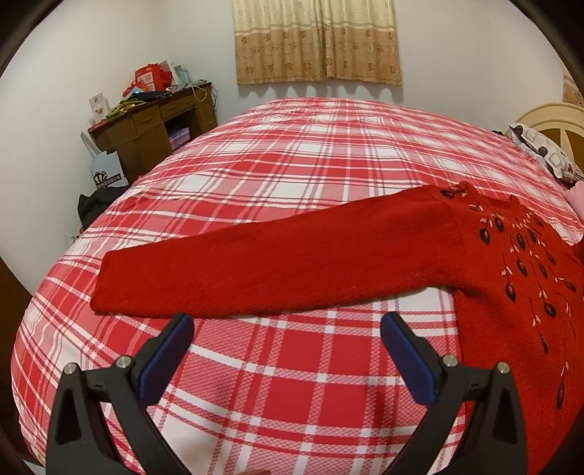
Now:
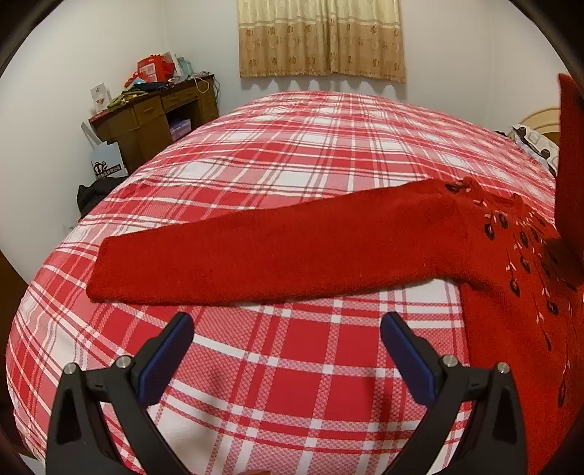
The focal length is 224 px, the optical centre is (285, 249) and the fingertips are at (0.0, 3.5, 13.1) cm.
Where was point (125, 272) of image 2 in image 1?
[127, 286]
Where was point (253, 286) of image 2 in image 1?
[250, 299]
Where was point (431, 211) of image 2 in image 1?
[426, 218]
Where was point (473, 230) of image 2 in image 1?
[468, 235]
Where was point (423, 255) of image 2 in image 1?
[416, 264]
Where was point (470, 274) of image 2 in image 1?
[463, 281]
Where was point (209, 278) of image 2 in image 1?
[207, 292]
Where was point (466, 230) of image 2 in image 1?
[461, 236]
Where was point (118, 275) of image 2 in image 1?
[120, 288]
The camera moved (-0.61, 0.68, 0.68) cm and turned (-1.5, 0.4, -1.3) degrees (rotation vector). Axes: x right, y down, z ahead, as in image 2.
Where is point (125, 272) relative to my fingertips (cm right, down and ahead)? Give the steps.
In image 1: (127, 286)
Lens distortion: too large to triangulate
Estimated depth ≈ 19.1 cm
Right of the camera ≈ -16.9 cm
Down from the camera ≈ 2.5 cm
From the fingertips = (right, down, depth) - fingertips = (-16.9, 2.5, 19.1) - (0.0, 3.5, 13.1) = (-16.9, -1.0, 6.0) cm
Between the fingers? no
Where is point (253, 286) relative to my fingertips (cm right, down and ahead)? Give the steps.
In image 1: (250, 299)
Lens distortion: small
With the camera's turn undone = (250, 299) rotated by (1.5, -0.4, 1.3) degrees = (248, 292)
Shift in y = 292 - 286 = 6 px, too small to triangulate
Estimated depth ≈ 18.3 cm
Right of the camera = (x - centre x) · depth / focal length = (253 - 285) · 18.3 / 224 = -2.6 cm
Down from the camera = (y - centre y) · depth / focal length = (286 - 249) · 18.3 / 224 = 3.0 cm
From the fingertips = (right, down, depth) - fingertips = (-2.6, 3.0, 18.3) - (0.0, 3.5, 13.1) = (-2.6, -0.5, 5.2) cm
Between the fingers? no
